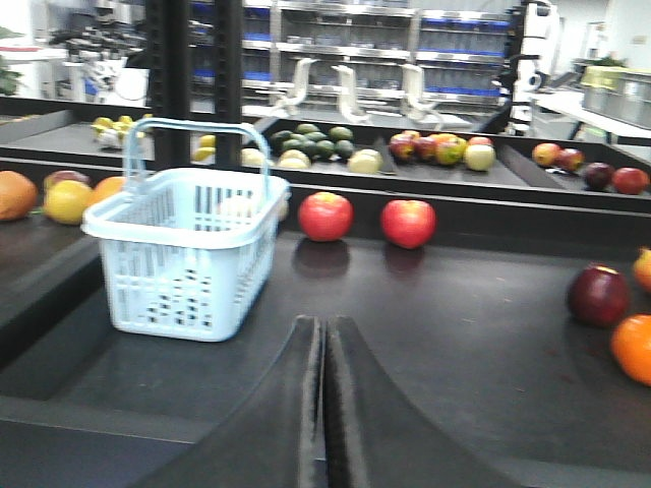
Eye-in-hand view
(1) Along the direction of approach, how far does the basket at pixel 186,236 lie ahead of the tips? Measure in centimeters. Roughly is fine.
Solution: 39 cm
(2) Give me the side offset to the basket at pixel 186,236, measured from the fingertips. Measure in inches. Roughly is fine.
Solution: 5 in to the left
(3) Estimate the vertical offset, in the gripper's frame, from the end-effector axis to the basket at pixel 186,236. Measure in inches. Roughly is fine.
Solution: 5 in down
